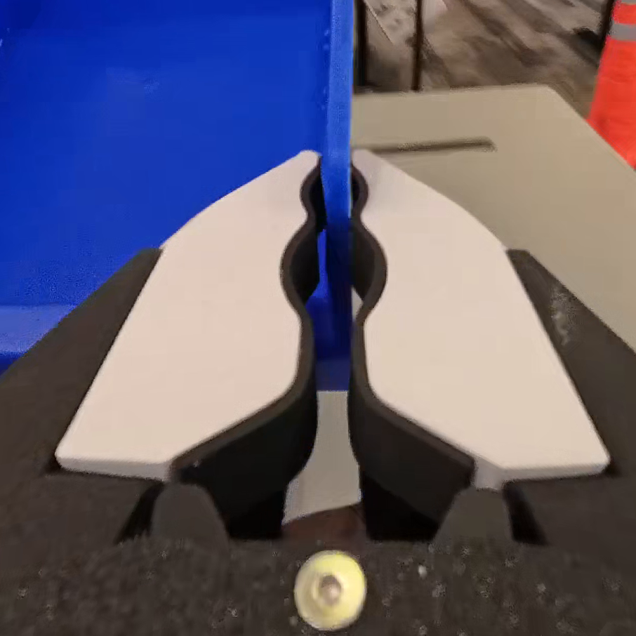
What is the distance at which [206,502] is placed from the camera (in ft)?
0.212

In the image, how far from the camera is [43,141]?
24.1 cm

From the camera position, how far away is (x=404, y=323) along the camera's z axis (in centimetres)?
8.3

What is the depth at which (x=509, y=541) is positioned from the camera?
2.41 inches

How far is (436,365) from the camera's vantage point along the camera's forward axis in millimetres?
77

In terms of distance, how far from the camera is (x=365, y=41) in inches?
99.67

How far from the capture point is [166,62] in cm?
25.4

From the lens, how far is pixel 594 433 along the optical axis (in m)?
0.070
